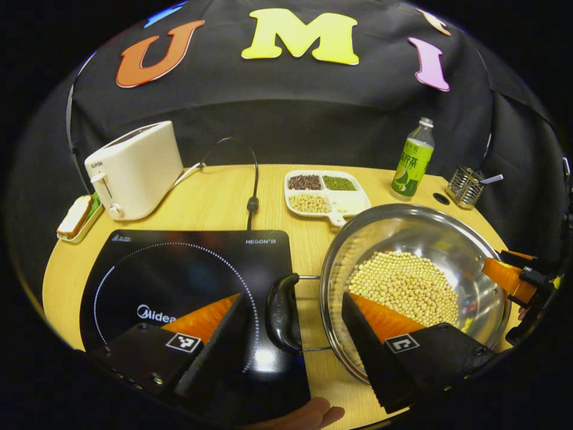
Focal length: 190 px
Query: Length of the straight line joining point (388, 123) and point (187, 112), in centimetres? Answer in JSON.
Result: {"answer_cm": 58.6}
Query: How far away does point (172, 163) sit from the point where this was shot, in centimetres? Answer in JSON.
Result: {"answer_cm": 30.7}
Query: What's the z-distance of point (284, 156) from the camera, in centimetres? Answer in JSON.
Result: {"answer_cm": 54.0}
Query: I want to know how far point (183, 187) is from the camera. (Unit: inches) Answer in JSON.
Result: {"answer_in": 13.5}
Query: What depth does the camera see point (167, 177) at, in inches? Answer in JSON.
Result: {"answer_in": 11.6}
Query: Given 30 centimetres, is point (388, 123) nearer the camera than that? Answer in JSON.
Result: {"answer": false}
